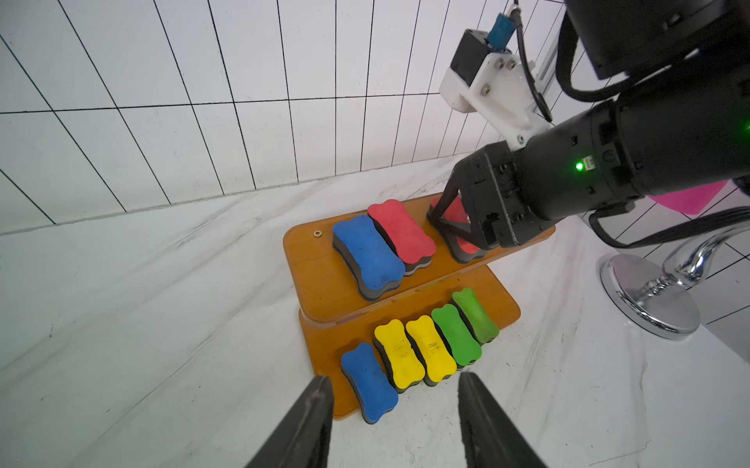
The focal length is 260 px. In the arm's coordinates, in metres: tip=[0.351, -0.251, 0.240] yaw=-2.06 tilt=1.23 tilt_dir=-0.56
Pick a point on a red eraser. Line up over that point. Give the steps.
Red eraser: at (415, 247)
Going straight down, the gripper lands at: (345, 457)
Offset right in the image ~ 0.036 m
Offset up in the image ~ 0.118 m
Image right, in the arm's axes = (cos(yaw), sin(yaw)) = (cos(-2.06), sin(-2.06)) = (-0.470, -0.883)
Image up, in the arm's axes = (-sin(yaw), cos(yaw)) = (0.883, -0.470)
Move = offset right * image right + offset up * image up = 0.036 * (-0.470, -0.883) + 0.118 * (0.883, -0.470) = (0.087, -0.087) m
Goal = tip + move = (0.351, -0.251) + (0.087, -0.087) = (0.438, -0.338) m
Distance to move = sqrt(0.087**2 + (-0.087)**2) = 0.123 m
Lined up to begin with (within 0.02 m)? 0.123 >= 0.02, so no
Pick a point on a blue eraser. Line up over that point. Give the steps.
Blue eraser: at (376, 394)
Going straight down, the gripper lands at: (345, 457)
Offset right in the image ~ 0.024 m
Offset up in the image ~ 0.044 m
Image right, in the arm's axes = (cos(yaw), sin(yaw)) = (cos(-2.06), sin(-2.06)) = (-0.470, -0.883)
Image up, in the arm's axes = (-sin(yaw), cos(yaw)) = (0.883, -0.470)
Move = offset right * image right + offset up * image up = 0.024 * (-0.470, -0.883) + 0.044 * (0.883, -0.470) = (0.028, -0.042) m
Goal = tip + move = (0.351, -0.251) + (0.028, -0.042) = (0.379, -0.293) m
Distance to move = sqrt(0.028**2 + (-0.042)**2) = 0.050 m
Lined up to begin with (within 0.02 m)? 0.050 >= 0.02, so no
